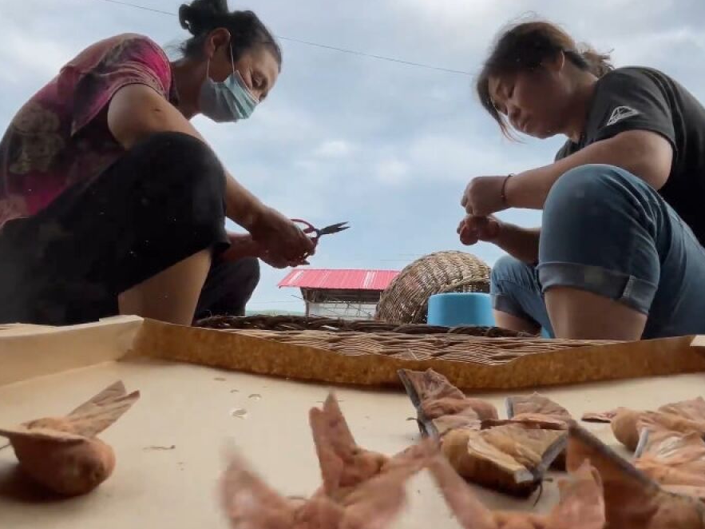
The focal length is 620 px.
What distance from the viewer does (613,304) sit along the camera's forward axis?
0.53m

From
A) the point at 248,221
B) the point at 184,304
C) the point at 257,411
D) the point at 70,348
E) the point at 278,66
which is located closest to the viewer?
the point at 257,411

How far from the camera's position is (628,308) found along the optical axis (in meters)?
0.53

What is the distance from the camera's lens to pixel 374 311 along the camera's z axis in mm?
2020

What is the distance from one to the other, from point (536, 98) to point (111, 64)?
52 centimetres

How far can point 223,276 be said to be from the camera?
0.92 meters

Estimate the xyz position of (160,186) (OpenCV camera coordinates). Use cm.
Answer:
(-19, -8, 63)

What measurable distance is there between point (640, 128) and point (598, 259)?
18 cm

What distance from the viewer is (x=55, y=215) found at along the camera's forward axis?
65cm

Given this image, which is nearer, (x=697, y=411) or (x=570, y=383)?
(x=697, y=411)

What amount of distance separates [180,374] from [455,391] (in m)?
0.15

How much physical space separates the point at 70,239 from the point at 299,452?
500mm

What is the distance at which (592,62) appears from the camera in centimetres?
82

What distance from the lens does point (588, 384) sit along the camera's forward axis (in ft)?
1.12

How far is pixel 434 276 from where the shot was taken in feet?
5.13

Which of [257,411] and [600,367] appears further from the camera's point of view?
[600,367]

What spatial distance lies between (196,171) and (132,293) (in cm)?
14

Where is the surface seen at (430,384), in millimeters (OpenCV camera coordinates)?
(35, 53, 273)

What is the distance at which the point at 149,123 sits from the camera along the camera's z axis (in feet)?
2.21

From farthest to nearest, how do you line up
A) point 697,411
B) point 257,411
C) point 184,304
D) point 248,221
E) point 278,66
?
point 278,66, point 248,221, point 184,304, point 257,411, point 697,411

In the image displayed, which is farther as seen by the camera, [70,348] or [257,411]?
[70,348]

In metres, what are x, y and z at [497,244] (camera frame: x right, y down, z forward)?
(0.21, -0.03, 0.92)

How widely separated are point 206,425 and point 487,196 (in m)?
0.59
